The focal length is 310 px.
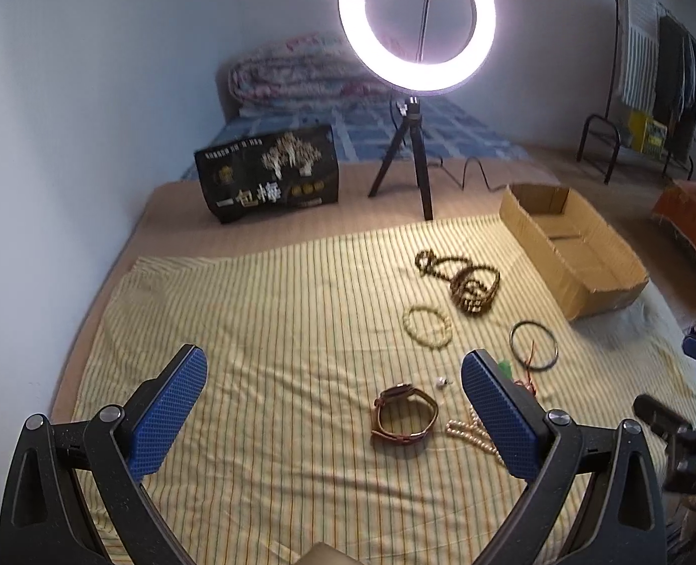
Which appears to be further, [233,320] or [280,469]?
[233,320]

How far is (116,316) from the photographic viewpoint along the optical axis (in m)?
0.344

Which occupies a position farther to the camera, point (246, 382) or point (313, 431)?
point (246, 382)

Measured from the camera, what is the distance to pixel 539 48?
1.223 meters

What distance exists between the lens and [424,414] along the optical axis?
0.273 metres

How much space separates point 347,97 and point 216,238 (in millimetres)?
912

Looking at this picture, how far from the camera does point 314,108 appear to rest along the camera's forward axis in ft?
3.540

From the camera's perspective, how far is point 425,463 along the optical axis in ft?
0.785

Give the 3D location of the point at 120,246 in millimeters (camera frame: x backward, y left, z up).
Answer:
(-463, 426, 62)

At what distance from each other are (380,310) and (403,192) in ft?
0.983

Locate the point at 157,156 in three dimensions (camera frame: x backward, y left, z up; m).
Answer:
(-0.578, 0.445, 0.291)

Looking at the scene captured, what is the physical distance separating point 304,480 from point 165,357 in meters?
0.214

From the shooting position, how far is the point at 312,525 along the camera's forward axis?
20.2cm

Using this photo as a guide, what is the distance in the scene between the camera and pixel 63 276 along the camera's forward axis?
1.014ft

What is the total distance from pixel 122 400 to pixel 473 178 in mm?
734

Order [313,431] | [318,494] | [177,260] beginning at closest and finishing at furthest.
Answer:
[318,494], [313,431], [177,260]

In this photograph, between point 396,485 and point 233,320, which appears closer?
point 396,485

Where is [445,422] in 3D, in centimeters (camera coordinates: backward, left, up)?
(-26.6, -9.4, -13.6)

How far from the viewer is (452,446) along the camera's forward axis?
0.249 metres

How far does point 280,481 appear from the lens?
0.231 m

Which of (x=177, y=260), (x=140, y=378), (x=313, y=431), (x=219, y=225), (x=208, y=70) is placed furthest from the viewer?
(x=208, y=70)

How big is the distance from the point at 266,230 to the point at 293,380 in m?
0.274

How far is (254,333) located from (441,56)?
462 mm
